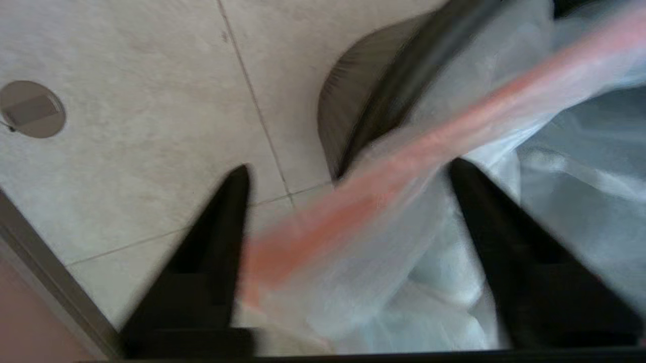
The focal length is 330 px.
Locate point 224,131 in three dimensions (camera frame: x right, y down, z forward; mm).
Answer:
(-114, -64, 380)

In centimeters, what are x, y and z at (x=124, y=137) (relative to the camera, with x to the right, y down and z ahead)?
(-22.5, -5.5, 37.1)

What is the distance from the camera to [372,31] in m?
0.356

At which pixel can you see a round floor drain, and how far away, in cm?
(31, 108), 34.7 cm

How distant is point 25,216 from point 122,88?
202 millimetres

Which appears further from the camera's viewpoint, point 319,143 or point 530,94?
point 319,143

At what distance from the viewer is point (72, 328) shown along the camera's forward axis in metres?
0.410

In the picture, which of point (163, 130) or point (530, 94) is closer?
point (530, 94)

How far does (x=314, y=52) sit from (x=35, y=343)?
0.446 metres

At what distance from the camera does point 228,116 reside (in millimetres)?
374

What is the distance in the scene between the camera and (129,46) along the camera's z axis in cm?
33.7

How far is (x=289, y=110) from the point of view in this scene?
1.243 ft

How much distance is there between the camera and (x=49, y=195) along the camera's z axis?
38.5cm

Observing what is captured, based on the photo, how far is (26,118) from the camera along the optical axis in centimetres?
35.0

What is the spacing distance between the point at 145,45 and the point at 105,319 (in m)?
0.383

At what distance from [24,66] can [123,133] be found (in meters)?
0.107

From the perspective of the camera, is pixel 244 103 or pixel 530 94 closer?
pixel 530 94

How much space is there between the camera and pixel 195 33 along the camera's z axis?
0.339 m
